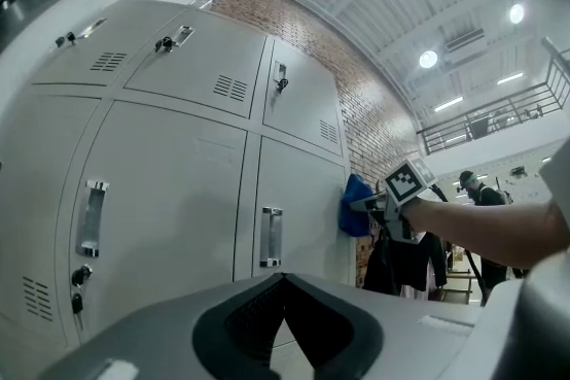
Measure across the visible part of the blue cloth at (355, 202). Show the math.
Physical size ~ 15.0 cm
Endpoints: (353, 236), (358, 175)
Size in the image = sqrt((358 - 353)**2 + (236 - 175)**2) = 61 px
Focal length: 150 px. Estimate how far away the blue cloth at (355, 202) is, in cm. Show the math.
Distance from the camera = focal length * physical size / size in the image = 150 * 15.0 / 61 = 36.9 cm
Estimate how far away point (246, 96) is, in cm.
30.4
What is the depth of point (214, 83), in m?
0.268
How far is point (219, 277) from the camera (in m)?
0.217
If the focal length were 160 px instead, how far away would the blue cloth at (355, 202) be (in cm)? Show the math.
Distance from the camera = focal length * physical size / size in the image = 160 * 15.0 / 61 = 39.3 cm
